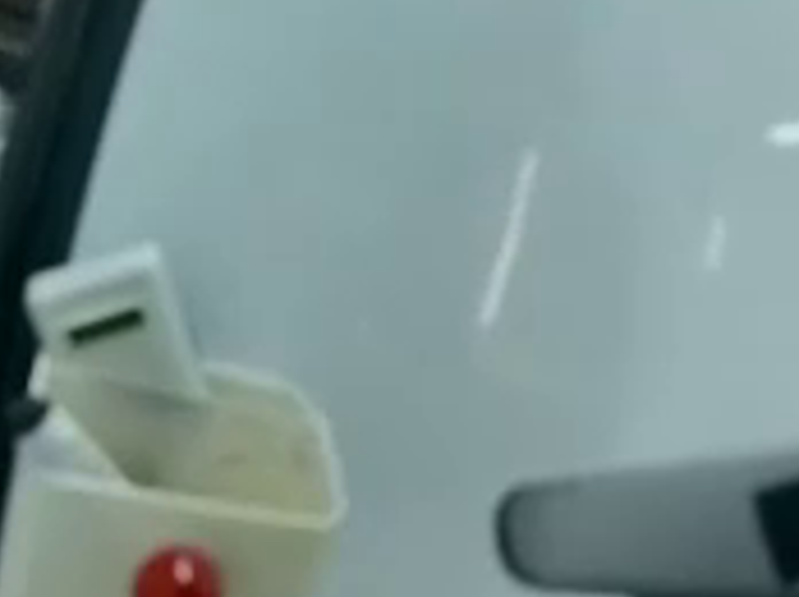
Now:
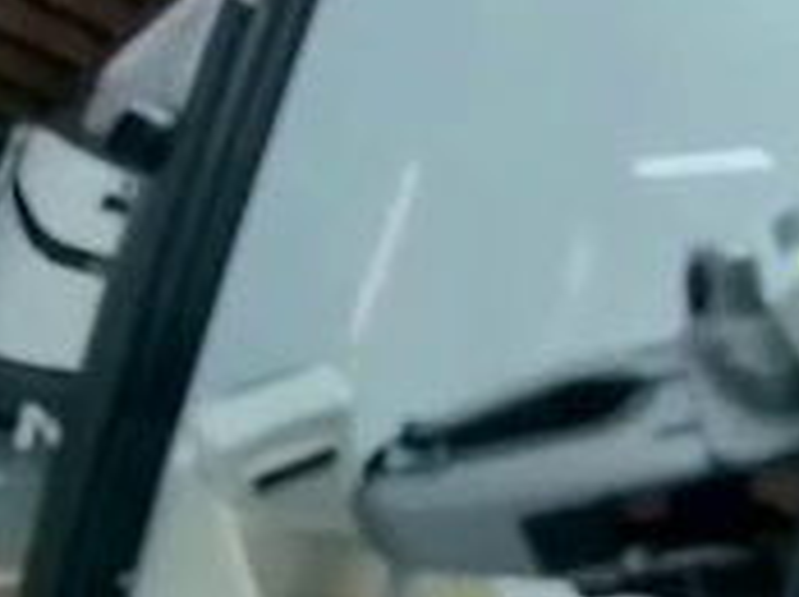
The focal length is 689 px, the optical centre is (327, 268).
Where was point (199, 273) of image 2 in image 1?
[64, 178]
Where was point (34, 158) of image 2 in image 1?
hidden
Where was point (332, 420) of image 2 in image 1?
[136, 282]
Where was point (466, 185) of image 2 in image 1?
[337, 95]
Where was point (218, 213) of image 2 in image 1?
[77, 128]
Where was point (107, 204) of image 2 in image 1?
hidden
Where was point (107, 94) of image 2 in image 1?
hidden
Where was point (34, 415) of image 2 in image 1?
hidden
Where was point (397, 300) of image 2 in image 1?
[266, 203]
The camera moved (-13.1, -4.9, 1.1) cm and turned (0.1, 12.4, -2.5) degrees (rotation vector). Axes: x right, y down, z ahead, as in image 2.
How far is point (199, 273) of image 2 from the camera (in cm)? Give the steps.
Match in image 1: (64, 178)
Lens distortion: too large to triangulate
Depth by eye ~ 25.8 cm
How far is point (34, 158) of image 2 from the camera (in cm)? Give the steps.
Match in image 1: hidden, so can't triangulate
Depth by eye ~ 227.3 cm
